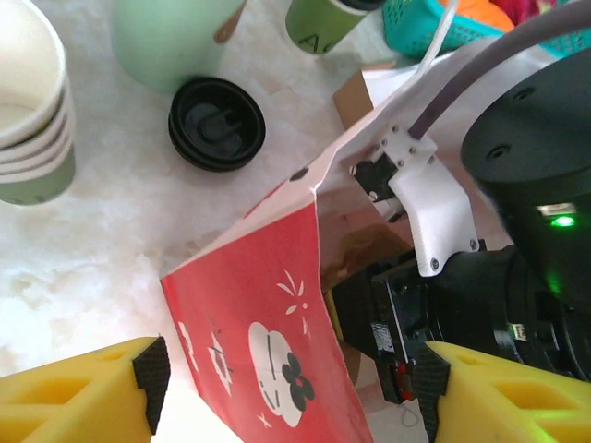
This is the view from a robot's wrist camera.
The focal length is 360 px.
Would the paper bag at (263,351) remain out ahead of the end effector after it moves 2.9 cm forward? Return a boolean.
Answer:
True
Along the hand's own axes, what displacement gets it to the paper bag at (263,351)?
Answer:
Left by 1.2 cm, down by 4.0 cm and forward by 4.2 cm.
